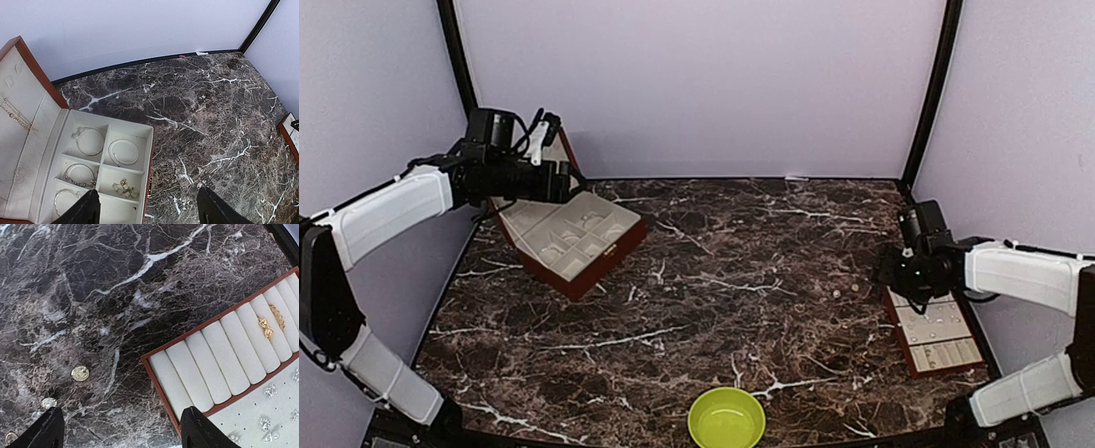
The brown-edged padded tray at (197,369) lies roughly 0.070 m from the fingertips.
